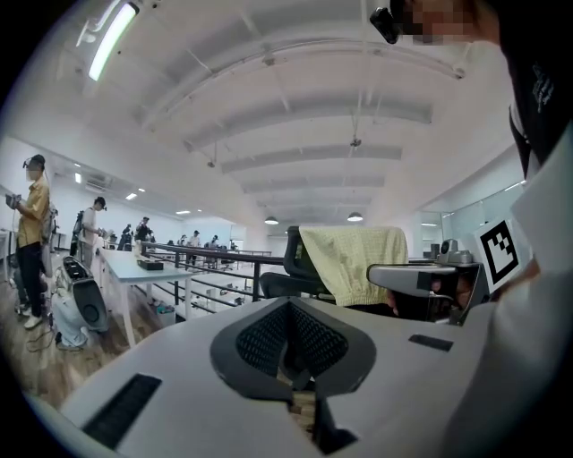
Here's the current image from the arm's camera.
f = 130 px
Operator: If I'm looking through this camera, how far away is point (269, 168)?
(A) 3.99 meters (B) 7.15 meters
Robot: A
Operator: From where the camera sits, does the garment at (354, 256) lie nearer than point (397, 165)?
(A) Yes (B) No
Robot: A
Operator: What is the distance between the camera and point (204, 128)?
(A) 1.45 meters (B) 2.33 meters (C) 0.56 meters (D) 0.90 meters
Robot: B
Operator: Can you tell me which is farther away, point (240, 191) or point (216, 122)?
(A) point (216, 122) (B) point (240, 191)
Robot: B
